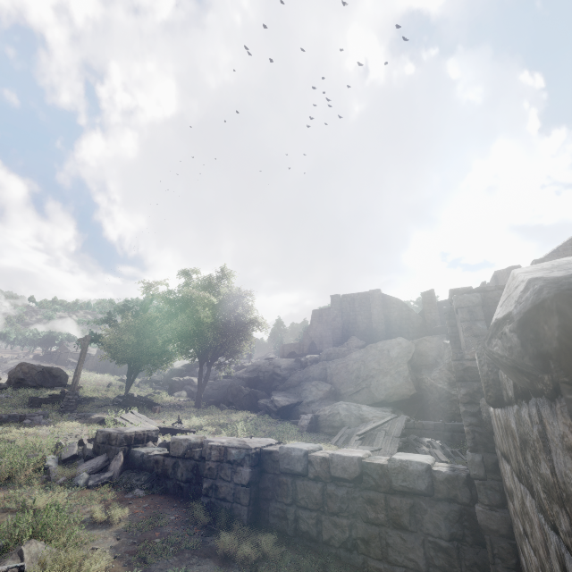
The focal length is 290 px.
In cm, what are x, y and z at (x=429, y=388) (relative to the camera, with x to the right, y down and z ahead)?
(1050, 749, 2094)

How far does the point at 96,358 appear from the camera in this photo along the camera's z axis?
7588 cm

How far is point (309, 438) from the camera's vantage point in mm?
15664

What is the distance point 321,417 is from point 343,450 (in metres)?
14.8

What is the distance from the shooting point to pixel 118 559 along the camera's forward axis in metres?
4.52

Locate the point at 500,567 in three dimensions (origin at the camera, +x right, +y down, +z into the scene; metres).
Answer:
(2.84, 3.71, 3.77)

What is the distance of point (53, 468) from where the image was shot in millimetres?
7609

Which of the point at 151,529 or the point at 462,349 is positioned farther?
the point at 462,349

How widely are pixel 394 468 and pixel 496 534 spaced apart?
4.79 ft

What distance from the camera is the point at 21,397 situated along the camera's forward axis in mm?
23156

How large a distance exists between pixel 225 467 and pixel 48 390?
33.7 meters

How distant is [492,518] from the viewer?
3949mm

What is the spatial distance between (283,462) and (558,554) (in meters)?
5.58

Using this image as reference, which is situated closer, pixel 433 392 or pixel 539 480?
pixel 539 480

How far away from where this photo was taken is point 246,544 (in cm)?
481

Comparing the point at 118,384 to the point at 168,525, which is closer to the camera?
the point at 168,525

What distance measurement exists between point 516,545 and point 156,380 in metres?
58.2

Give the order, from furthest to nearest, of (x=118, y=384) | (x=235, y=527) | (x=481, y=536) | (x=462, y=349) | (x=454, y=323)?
(x=118, y=384) > (x=454, y=323) > (x=462, y=349) > (x=235, y=527) > (x=481, y=536)

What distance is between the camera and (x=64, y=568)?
385 cm

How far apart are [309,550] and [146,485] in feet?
14.8

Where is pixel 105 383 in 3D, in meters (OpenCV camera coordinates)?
(-30.49, 16.49, 48.19)

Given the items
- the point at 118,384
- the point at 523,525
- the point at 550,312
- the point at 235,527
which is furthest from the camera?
the point at 118,384

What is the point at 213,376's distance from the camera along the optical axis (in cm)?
4247
